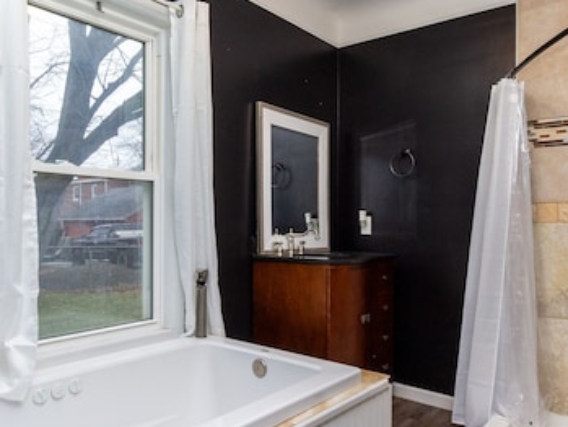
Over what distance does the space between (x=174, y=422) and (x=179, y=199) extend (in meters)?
0.98

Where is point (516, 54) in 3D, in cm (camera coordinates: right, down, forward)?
(129, -88, 265)

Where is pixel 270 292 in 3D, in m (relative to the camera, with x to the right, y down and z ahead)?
(-0.06, 0.43, 2.69)

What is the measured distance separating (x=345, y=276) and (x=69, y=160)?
139 cm

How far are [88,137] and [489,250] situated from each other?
195 centimetres

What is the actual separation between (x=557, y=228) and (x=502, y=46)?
3.51 feet

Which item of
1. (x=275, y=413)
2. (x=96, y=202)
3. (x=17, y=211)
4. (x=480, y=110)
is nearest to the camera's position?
(x=275, y=413)

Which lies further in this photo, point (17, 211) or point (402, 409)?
point (402, 409)

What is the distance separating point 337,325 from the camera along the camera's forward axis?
2.49 m

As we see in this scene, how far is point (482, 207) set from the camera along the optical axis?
2491 millimetres

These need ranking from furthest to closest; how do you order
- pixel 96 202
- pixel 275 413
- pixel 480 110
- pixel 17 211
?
pixel 480 110
pixel 96 202
pixel 17 211
pixel 275 413

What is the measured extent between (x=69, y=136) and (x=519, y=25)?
235 centimetres

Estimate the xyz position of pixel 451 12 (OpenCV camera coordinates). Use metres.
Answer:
(1.02, -1.21, 2.93)

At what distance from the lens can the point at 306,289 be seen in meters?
2.54

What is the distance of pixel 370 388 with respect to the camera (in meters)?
1.74

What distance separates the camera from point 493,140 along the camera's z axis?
2465mm

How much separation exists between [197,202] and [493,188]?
4.83ft

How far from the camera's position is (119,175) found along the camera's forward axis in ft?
7.51

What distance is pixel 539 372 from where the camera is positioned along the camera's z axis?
8.06 ft

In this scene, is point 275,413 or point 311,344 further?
point 311,344

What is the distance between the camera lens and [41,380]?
72.1 inches

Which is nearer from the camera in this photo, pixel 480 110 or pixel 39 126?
pixel 39 126

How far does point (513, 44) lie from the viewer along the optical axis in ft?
8.77
